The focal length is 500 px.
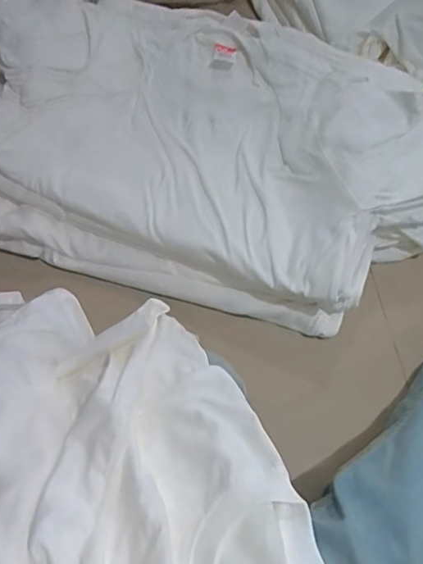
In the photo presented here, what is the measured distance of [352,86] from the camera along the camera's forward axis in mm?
629

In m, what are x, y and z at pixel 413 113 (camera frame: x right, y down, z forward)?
(0.247, -0.207, 0.626)

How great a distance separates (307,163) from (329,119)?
63 millimetres

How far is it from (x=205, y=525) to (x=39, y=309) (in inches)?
11.41

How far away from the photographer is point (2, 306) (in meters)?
0.598

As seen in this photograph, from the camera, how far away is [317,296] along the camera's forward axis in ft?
1.836

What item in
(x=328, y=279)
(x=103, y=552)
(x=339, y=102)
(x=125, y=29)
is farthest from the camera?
(x=125, y=29)

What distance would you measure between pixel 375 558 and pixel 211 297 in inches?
12.39

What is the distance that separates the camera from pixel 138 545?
1.236 feet

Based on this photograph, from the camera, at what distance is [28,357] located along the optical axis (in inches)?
18.03

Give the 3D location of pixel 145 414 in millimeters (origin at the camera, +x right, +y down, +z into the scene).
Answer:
(-55, 110, 422)

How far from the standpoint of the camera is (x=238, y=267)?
0.579m

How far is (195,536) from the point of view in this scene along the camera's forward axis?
383 mm

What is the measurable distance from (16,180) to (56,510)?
1.381 ft

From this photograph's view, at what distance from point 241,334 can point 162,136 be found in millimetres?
280

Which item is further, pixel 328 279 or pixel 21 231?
pixel 21 231

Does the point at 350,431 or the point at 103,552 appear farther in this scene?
the point at 350,431

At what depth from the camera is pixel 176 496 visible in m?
0.402

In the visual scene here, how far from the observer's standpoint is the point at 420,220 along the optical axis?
62.7 centimetres

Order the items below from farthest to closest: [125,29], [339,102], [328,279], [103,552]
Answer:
[125,29], [339,102], [328,279], [103,552]

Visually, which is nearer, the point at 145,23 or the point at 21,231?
the point at 21,231

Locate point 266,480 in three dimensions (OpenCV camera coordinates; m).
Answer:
(0.042, 0.155, 0.405)

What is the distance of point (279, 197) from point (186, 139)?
0.498ft
